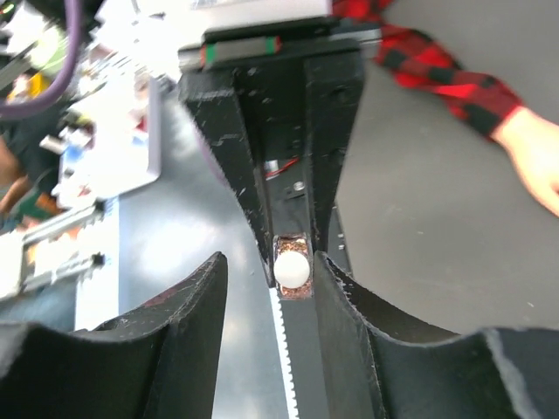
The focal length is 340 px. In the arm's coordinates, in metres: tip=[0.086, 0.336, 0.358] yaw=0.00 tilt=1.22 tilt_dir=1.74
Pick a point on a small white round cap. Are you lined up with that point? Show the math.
Small white round cap: at (292, 268)
Going straight down, the gripper lands at: (388, 300)
Offset right in the image ~ 0.010 m (measured parallel to the ground, though from here the point appears left of the landing spot)
Offset up in the image ~ -0.005 m (measured parallel to the ground, though from here the point appears above the landing spot)
Image right, in the arm's axes = (cos(yaw), sin(yaw)) = (cos(0.00), sin(0.00)) = (1.000, 0.000)
Image up, in the arm's axes = (-sin(yaw), cos(yaw)) = (0.000, 1.000)
Move = offset right * image right + offset up * image up = 0.010 * (1.000, 0.000) + (-0.005) * (0.000, 1.000) = (0.010, -0.005) m
New position = tip + move = (0.086, 0.336) + (0.010, -0.005) = (0.096, 0.331) m
Length of the move = sqrt(0.010**2 + (-0.005)**2) = 0.011 m
Lined up (within 0.02 m)? 0.011 < 0.02, so yes
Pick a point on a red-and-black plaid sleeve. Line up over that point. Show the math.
Red-and-black plaid sleeve: at (420, 65)
Going straight down, the gripper lands at: (388, 300)
Offset right in the image ~ 0.080 m
Offset up in the image ~ 0.309 m
Image right, in the arm's axes = (cos(yaw), sin(yaw)) = (cos(0.00), sin(0.00)) = (1.000, 0.000)
Image up, in the arm's axes = (-sin(yaw), cos(yaw)) = (0.000, 1.000)
Move = offset right * image right + offset up * image up = 0.080 * (1.000, 0.000) + 0.309 * (0.000, 1.000) = (0.080, 0.309) m
New position = tip + move = (0.086, 0.336) + (0.080, 0.309) = (0.166, 0.645) m
Length of the move = sqrt(0.080**2 + 0.309**2) = 0.319 m
Lined up already (within 0.02 m)? 0.319 >= 0.02, so no
